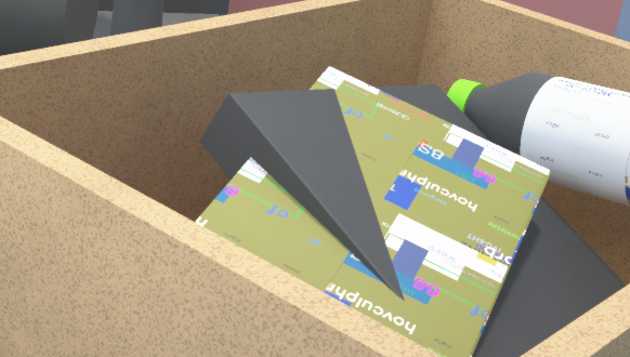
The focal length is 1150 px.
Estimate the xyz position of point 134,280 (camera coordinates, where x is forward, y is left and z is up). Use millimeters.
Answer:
(402, 63, -36)

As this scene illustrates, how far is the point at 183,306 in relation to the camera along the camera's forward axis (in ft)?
1.273

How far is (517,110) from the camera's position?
63.1cm

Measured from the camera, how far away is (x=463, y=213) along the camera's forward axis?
0.540 metres

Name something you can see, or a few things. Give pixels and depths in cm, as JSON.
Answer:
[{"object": "bottle", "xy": [601, 139], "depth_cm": 60.2}]

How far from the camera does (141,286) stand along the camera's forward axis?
400 mm

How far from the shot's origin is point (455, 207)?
54.2 centimetres

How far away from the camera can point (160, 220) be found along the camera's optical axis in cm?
39.3

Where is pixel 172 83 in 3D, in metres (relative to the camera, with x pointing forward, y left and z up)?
(0.592, 0.073, 0.049)

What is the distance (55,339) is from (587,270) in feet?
0.923

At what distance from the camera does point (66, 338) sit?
1.433ft

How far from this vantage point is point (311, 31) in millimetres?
668
